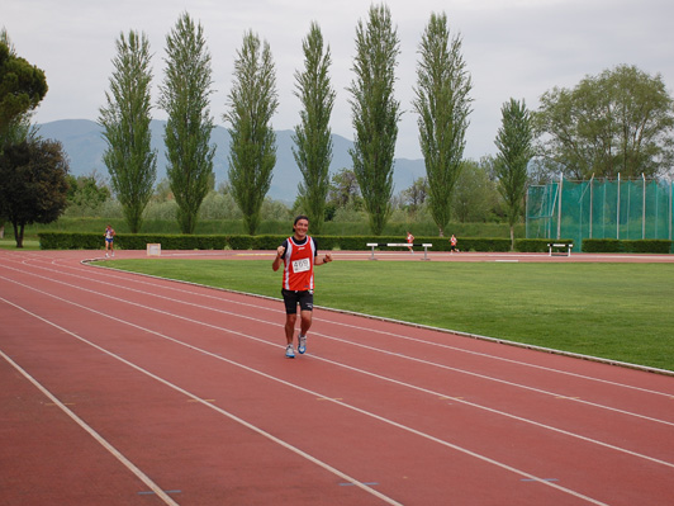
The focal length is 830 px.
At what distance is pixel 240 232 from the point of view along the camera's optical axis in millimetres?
69512

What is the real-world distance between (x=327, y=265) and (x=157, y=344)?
22.8 meters

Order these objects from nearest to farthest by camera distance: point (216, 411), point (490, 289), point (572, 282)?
point (216, 411)
point (490, 289)
point (572, 282)

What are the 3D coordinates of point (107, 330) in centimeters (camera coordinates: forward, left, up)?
(1349, 373, -125)

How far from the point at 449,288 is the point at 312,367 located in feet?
45.0

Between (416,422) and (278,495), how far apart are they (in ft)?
7.94

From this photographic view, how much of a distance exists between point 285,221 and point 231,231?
4733mm

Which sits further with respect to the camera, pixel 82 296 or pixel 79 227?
pixel 79 227

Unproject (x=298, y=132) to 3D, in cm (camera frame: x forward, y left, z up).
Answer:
(6147, 285, 889)

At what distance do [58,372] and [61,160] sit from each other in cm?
4967

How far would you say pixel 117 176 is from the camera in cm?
5830

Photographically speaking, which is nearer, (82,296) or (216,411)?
(216,411)

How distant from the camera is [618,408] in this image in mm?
8464

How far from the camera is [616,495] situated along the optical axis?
5.54 metres

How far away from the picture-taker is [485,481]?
580 centimetres

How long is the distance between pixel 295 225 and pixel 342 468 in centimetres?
513

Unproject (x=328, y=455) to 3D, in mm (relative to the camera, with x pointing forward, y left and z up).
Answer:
(6367, 63, -1551)

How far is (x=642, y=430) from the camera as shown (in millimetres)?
7504

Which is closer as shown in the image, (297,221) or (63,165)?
(297,221)

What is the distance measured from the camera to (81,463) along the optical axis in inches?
237

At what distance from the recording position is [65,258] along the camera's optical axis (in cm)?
3843

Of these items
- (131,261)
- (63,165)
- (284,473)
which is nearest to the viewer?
(284,473)

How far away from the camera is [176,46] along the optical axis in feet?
196
